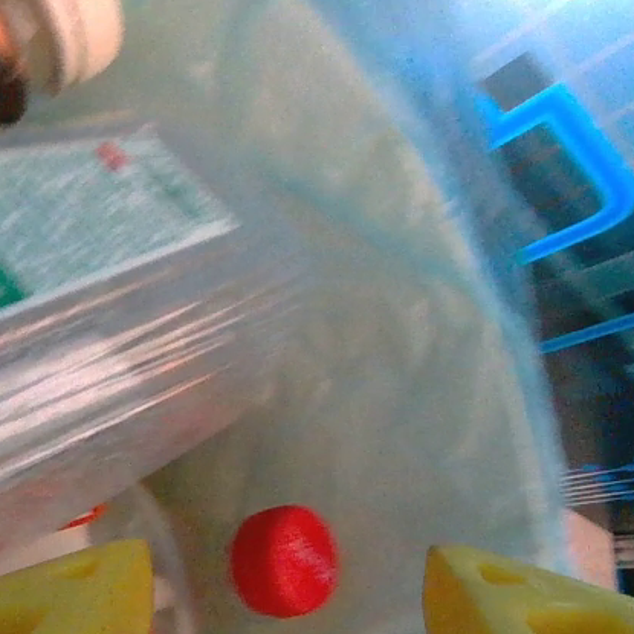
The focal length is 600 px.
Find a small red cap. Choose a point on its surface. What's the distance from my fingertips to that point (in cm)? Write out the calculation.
Where the fingertips would meet: pixel (285, 573), depth ≈ 9.3 cm
Small red cap: pixel (283, 550), depth ≈ 16.7 cm
Forward = object depth - fingertip depth = 16.7 - 9.3 = 7.4 cm
Right of the fingertips ≈ 0.0 cm
Down from the fingertips ≈ 2.1 cm
Total distance = sqrt(forward^2 + right^2 + down^2) = sqrt(7.4^2 + 0.0^2 + 2.1^2) = 7.7 cm
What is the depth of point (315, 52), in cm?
14.7
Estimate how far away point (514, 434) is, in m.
0.159
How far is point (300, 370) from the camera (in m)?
0.192
